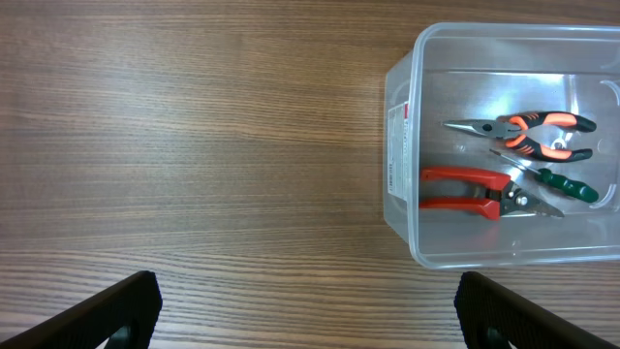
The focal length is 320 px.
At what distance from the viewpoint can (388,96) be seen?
318 mm

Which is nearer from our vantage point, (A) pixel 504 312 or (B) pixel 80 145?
(A) pixel 504 312

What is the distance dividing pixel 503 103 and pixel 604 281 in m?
0.256

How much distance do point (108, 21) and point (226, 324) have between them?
1.047 ft

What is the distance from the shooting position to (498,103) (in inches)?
13.45

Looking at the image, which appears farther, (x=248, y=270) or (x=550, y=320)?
(x=248, y=270)

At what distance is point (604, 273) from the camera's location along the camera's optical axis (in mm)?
377

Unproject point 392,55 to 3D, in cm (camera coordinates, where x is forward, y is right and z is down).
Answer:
(32.4, 8.4, -12.3)

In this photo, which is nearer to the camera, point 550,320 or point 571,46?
point 550,320

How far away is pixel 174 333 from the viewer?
0.324 meters

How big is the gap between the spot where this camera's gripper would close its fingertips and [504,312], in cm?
5.1

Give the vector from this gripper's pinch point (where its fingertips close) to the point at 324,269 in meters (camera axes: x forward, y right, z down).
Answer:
(0.241, 0.014, 0.068)

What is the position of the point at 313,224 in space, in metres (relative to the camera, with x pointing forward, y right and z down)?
(0.330, 0.002, 0.052)

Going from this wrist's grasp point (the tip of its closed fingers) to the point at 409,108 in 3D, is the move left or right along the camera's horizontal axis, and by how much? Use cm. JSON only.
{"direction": "right", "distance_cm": 7.3}

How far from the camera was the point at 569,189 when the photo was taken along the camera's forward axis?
0.344 metres

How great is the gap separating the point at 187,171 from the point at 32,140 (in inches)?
5.67

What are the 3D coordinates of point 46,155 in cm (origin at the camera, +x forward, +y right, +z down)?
(29.5, -25.1, -1.8)

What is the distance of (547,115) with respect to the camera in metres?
0.336

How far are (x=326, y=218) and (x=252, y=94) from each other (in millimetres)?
147

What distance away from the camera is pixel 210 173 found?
31.4cm

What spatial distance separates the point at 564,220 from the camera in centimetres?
36.4

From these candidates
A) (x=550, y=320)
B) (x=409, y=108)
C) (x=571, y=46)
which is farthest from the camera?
(x=571, y=46)

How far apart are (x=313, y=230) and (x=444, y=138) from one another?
172 mm

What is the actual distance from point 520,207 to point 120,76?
43.1 cm

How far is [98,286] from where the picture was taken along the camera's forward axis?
1.021 feet

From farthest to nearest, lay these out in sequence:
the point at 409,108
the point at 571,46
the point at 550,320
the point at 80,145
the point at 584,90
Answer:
1. the point at 584,90
2. the point at 80,145
3. the point at 571,46
4. the point at 409,108
5. the point at 550,320

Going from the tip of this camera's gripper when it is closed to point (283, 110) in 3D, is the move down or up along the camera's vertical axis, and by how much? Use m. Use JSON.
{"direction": "up", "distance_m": 0.098}
